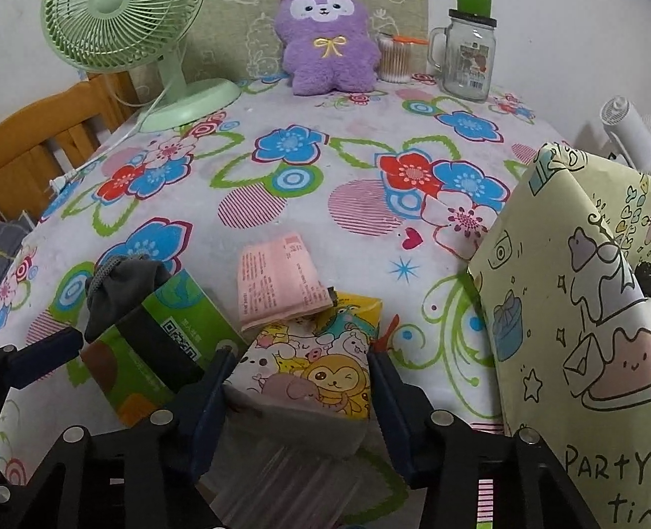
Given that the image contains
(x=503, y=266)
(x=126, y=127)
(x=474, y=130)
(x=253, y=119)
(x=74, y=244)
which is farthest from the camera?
(x=126, y=127)

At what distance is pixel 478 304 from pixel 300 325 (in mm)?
111

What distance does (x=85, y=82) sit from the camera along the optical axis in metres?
0.39

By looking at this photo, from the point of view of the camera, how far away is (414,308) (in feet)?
0.55

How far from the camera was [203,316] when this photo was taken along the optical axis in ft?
0.44

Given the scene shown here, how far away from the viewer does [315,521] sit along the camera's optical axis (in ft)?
0.33

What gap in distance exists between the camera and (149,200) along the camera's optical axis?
0.25 m

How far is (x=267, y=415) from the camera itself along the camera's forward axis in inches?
3.57

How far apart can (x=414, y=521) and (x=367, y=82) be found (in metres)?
0.46

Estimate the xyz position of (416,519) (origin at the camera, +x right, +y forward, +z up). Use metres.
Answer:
(0.043, 0.097, -0.111)

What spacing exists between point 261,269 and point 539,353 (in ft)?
0.44

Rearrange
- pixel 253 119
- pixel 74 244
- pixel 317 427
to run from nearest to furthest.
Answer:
pixel 317 427, pixel 74 244, pixel 253 119

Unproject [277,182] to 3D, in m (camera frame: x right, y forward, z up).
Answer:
(-0.039, 0.250, 0.069)

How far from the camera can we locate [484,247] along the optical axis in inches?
5.81

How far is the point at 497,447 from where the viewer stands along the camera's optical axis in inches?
2.50

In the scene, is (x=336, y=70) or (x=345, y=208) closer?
(x=345, y=208)

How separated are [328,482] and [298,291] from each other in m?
0.09

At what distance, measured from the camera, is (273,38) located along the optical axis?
1.418 feet

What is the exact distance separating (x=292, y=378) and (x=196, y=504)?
5.4 centimetres

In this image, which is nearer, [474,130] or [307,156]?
[307,156]

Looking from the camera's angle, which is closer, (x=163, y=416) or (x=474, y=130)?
(x=163, y=416)

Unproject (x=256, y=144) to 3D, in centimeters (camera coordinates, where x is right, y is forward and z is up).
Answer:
(-7.0, 29.8, 12.6)

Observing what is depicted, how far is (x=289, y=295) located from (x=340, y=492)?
93 mm
